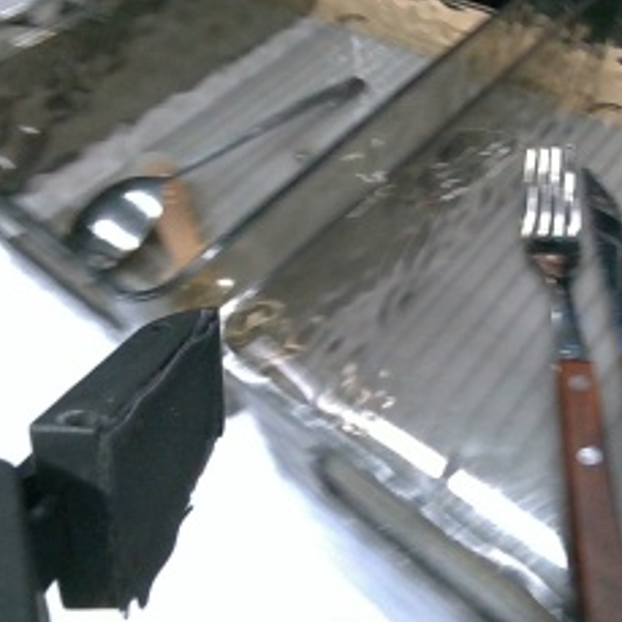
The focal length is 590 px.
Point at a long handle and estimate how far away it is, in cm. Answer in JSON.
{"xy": [596, 533], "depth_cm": 17.7}
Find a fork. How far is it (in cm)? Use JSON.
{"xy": [552, 221], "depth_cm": 26.6}
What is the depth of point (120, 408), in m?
0.064
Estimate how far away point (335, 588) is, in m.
0.180
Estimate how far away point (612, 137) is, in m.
0.301
